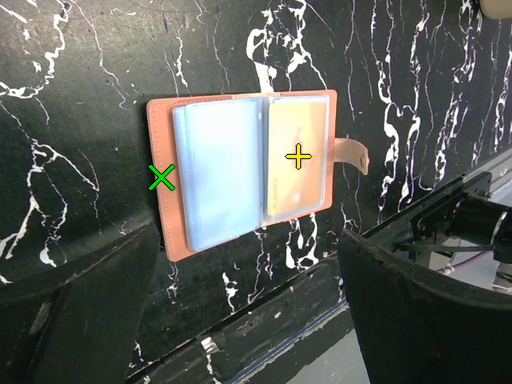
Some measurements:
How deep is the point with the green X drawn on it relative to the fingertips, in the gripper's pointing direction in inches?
2.0 inches.
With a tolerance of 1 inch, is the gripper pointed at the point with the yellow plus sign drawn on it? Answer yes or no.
No.
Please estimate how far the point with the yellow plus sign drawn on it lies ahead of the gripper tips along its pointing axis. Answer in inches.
3.9 inches.
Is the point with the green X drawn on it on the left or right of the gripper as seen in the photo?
Left.
